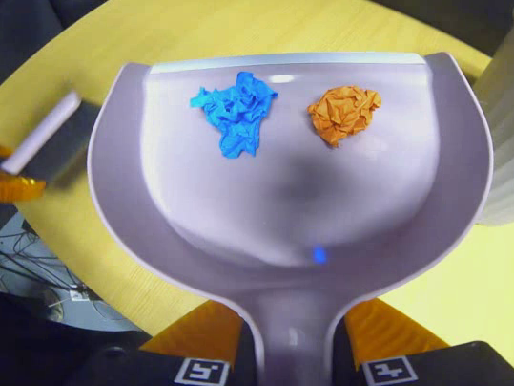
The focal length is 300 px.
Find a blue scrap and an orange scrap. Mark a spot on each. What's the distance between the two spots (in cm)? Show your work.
Blue scrap: pixel (236, 106), depth ≈ 16.0 cm
Orange scrap: pixel (339, 122), depth ≈ 15.4 cm
Difference in the image plane ≈ 5.5 cm
Depth difference = 16.0 - 15.4 = 0.6 cm
Total distance = √(difference in the image plane² + depth difference²) = √(5.5² + 0.6²) = 5.5 cm
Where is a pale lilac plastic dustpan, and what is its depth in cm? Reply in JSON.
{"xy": [287, 230], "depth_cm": 14.1}
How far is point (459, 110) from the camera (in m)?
0.142
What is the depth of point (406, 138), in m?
0.154
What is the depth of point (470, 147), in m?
0.130
